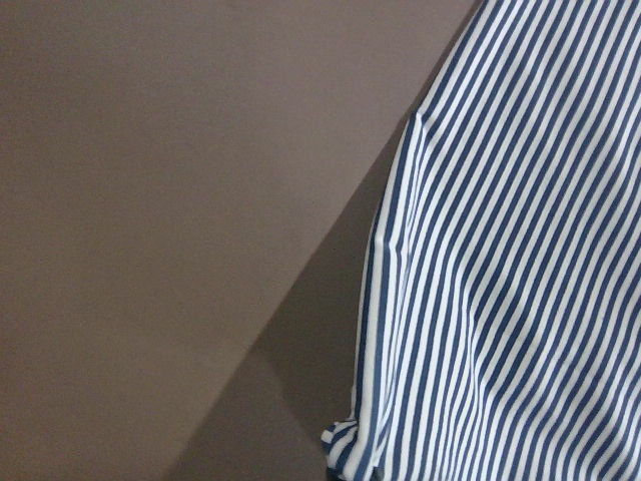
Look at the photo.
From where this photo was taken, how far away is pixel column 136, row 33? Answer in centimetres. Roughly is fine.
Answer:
21 cm
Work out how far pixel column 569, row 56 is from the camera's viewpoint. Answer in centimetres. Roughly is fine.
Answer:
23 cm
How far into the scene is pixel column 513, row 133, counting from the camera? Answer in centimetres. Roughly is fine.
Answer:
23 cm
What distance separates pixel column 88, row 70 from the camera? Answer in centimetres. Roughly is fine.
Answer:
20 cm
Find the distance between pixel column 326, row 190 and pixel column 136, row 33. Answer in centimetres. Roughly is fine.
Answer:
11 cm
